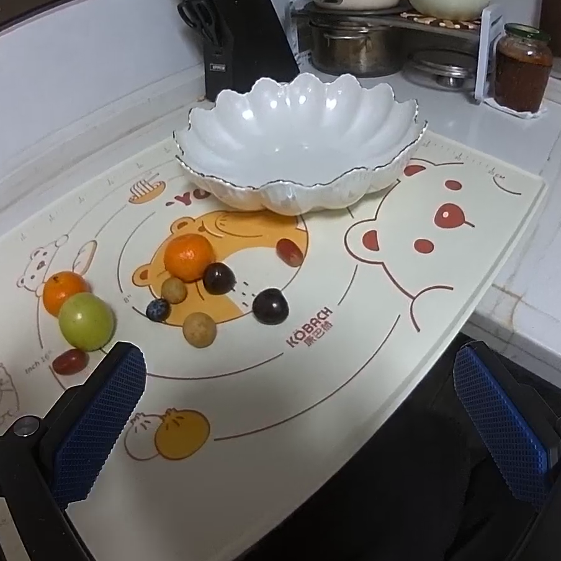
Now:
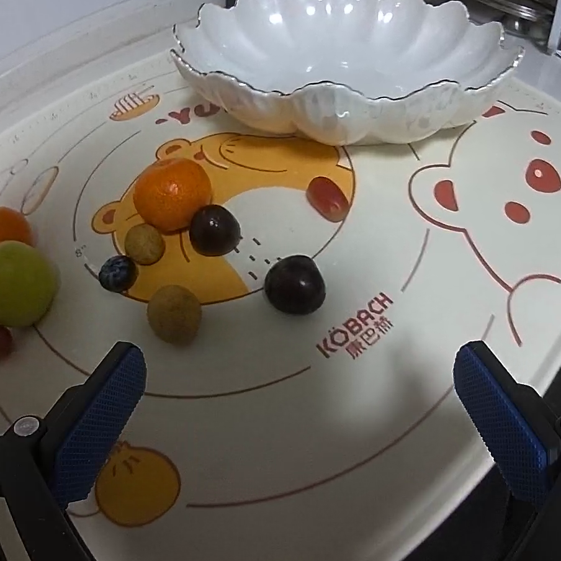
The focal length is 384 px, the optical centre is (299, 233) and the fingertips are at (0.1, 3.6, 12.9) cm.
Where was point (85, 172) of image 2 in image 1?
[119, 244]
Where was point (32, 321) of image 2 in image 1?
[100, 345]
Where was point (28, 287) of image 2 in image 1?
[99, 324]
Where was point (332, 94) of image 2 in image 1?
[284, 187]
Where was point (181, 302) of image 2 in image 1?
[205, 322]
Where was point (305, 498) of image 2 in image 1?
[285, 427]
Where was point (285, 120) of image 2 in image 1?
[257, 203]
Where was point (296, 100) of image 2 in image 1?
[262, 192]
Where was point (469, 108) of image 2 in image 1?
[381, 179]
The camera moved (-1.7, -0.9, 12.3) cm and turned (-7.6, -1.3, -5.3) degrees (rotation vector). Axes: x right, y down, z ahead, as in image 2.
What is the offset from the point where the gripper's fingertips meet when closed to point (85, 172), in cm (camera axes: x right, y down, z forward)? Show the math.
In image 1: (119, 244)
Lens distortion: too large to triangulate
Estimated depth ≈ 26.7 cm
Right of the camera ≈ -16.9 cm
Down from the camera ≈ -4.8 cm
From the fingertips = (right, down, depth) - fingertips = (-16.9, -4.8, 26.7) - (0.1, 3.6, 12.9) = (-17.0, -8.4, 13.8) cm
Would closing now pinch that exact spot? no
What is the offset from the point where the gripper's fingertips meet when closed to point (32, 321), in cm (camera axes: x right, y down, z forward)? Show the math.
In image 1: (100, 345)
Lens distortion: too large to triangulate
Estimated depth ≈ 17.1 cm
Right of the camera ≈ -14.8 cm
Down from the camera ≈ 4.9 cm
From the fingertips = (right, down, depth) - fingertips = (-14.8, 4.9, 17.1) - (0.1, 3.6, 12.9) = (-14.9, 1.3, 4.2) cm
Would closing now pinch that exact spot? no
